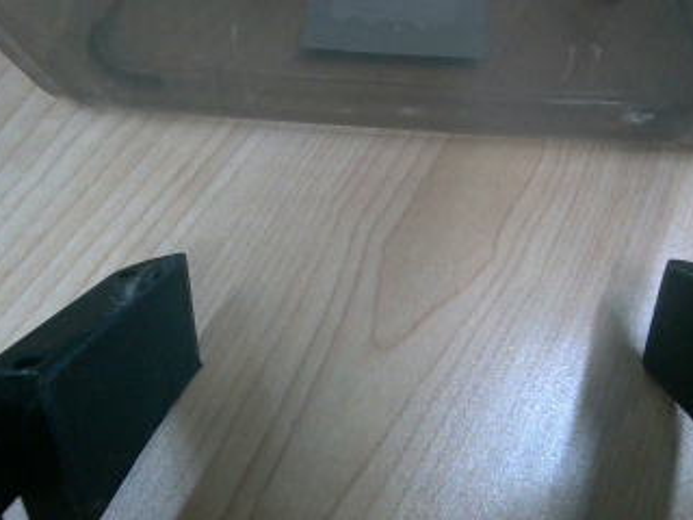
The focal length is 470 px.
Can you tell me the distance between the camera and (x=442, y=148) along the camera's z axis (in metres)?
0.118

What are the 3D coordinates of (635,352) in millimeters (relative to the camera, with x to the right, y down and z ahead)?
(60, 19, 93)

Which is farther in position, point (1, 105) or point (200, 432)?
point (1, 105)

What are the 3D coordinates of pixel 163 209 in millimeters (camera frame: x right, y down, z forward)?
(-43, -12, 114)

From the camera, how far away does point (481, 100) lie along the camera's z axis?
11.7 cm

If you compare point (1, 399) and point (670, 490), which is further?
point (670, 490)

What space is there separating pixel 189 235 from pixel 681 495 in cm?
11.3

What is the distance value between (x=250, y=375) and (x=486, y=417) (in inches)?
1.87

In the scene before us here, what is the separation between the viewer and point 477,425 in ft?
0.293

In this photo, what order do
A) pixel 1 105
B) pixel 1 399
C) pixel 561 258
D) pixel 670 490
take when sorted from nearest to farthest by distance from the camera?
1. pixel 1 399
2. pixel 670 490
3. pixel 561 258
4. pixel 1 105

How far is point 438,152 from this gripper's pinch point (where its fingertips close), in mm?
35

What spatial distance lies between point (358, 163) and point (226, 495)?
0.254 ft

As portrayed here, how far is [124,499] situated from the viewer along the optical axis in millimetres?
88

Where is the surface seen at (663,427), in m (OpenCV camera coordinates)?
(0.062, 0.033, 0.087)

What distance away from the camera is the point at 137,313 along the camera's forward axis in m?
0.071

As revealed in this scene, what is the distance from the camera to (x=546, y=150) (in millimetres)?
116

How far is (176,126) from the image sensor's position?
12.5 centimetres

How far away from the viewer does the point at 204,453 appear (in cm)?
9.0

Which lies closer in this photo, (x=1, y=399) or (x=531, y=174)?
(x=1, y=399)

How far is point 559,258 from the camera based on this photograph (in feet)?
0.338

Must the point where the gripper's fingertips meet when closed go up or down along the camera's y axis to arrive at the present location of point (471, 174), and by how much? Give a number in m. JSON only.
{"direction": "up", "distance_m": 0.029}

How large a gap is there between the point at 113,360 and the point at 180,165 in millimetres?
65

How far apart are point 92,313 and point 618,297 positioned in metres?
0.099

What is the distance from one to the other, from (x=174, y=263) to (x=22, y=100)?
8.8 cm

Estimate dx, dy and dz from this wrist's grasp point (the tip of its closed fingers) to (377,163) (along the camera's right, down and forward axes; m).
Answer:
(-0.009, -0.031, 0.004)

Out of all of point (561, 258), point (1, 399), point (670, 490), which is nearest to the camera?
point (1, 399)

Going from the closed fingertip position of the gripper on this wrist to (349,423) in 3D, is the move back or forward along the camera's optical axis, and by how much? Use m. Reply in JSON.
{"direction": "back", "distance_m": 0.022}
